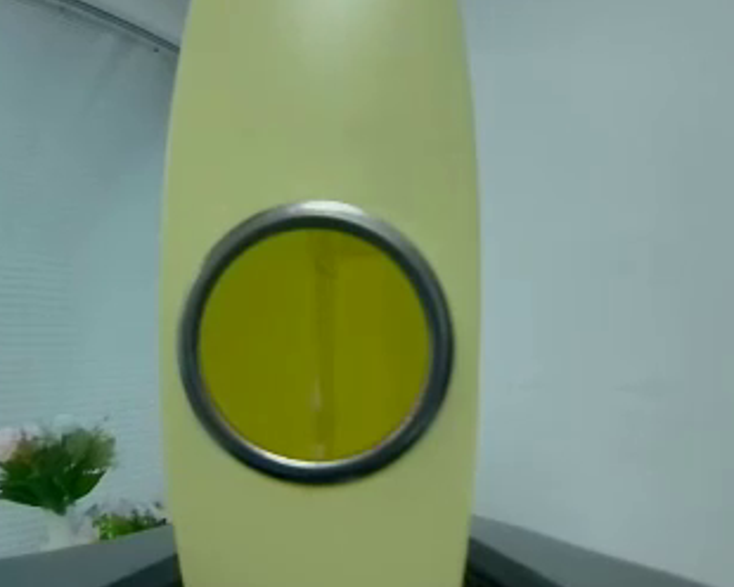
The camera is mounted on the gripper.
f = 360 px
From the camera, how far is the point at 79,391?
767 mm
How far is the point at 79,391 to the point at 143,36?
1324 mm
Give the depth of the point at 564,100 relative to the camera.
757 mm
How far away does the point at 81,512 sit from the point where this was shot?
443 mm
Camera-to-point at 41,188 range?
789 mm
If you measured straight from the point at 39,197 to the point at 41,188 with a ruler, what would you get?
31 mm
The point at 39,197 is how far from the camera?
781 mm
